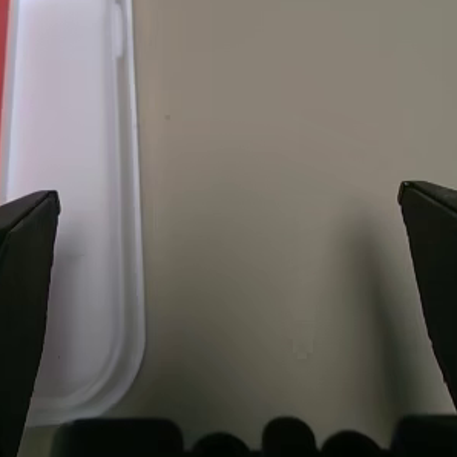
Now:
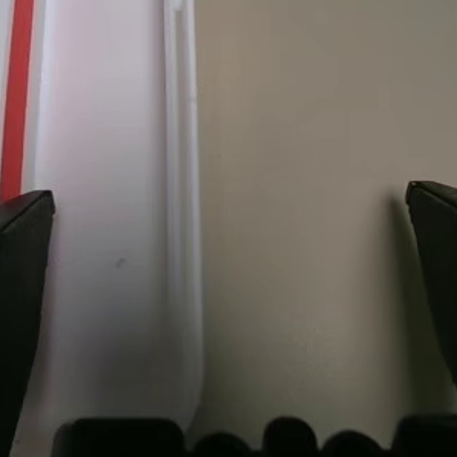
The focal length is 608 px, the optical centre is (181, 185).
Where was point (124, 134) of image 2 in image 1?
hidden
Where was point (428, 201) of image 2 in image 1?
on the gripper
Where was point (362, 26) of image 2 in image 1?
out of view
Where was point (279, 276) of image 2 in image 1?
out of view
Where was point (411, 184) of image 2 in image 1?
on the gripper
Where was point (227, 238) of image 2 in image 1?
out of view
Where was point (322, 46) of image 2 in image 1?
out of view
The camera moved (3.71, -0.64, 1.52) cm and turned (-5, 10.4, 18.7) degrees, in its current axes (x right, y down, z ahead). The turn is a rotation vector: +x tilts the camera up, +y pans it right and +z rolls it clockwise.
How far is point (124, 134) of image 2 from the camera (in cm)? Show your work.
Same point in image 1: hidden, so can't triangulate
Depth ≈ 13.5 cm
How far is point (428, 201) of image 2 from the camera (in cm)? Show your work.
Same point in image 1: it moves with the camera, so can't triangulate
Depth ≈ 10.9 cm
